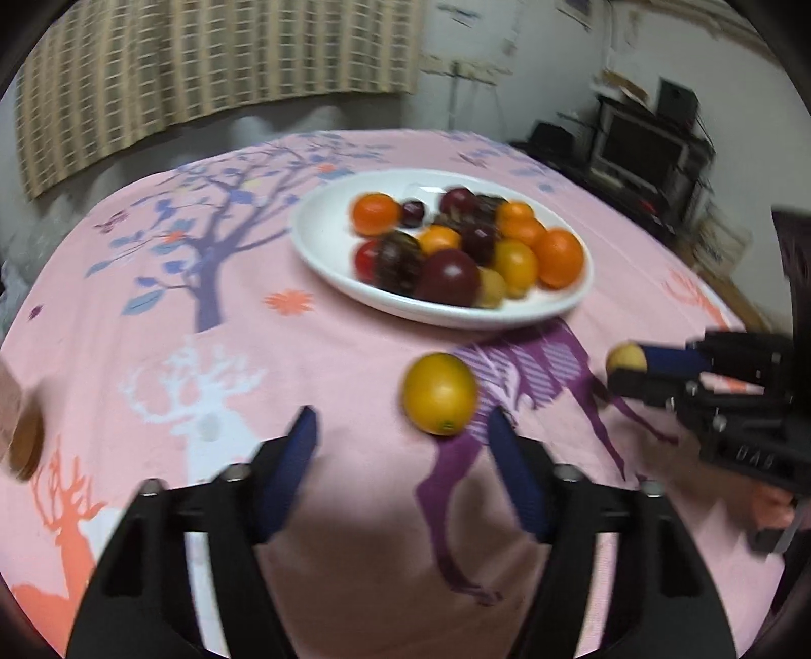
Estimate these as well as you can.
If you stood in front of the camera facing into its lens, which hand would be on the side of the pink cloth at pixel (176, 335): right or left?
right
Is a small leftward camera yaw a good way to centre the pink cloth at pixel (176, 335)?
yes
